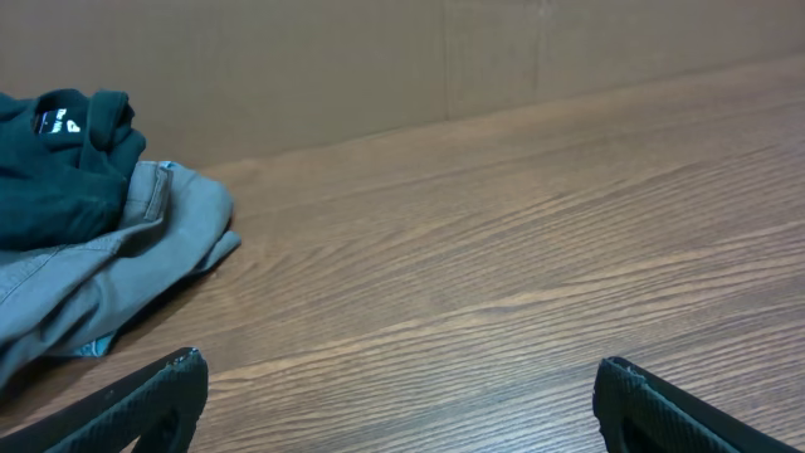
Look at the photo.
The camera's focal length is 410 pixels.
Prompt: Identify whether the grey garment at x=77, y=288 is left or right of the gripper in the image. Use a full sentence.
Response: From the hand's current position, the grey garment at x=77, y=288 is to the left.

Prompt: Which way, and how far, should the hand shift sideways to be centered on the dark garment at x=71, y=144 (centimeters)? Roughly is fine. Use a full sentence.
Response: With respect to the gripper tips, the lateral displacement of the dark garment at x=71, y=144 is 27 centimeters left.

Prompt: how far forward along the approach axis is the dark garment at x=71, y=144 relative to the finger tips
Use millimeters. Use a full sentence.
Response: Along the tool axis, the dark garment at x=71, y=144 sits beyond the tool tip by 248 millimeters.

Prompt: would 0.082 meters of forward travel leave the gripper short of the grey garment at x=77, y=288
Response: yes

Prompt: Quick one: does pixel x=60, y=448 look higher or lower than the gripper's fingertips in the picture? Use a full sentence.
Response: Pixel x=60, y=448 is lower in the picture.

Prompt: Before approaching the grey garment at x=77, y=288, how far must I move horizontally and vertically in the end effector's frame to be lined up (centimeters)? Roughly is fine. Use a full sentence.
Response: To center the grey garment at x=77, y=288 on the tool axis, the gripper moves 23 centimeters left and 9 centimeters down.

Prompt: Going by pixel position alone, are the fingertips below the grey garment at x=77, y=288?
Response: Yes.

